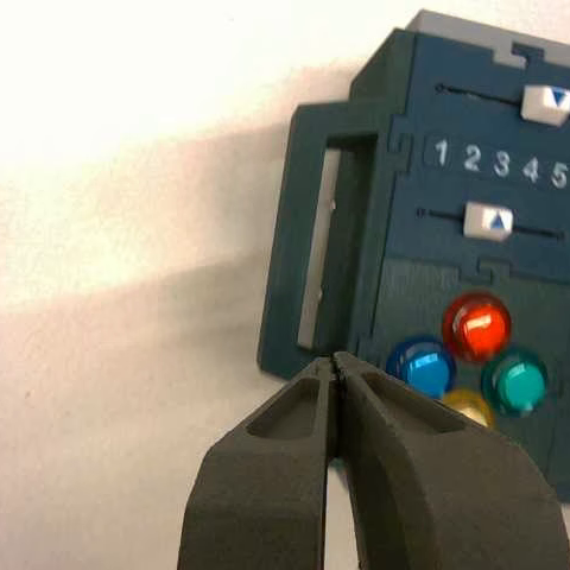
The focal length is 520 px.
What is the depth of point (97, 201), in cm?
28.7
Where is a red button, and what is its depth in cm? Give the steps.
Location: (476, 317)
Edge pixels: (476, 292), (476, 361)
Size in pixels = 361 - 292 = 69 px
True size ≈ 3.1 cm
Depth = focal length * true size / size in pixels = 520 * 3.1 / 69 = 23.4 cm
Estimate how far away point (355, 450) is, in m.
0.12
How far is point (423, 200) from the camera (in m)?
0.23
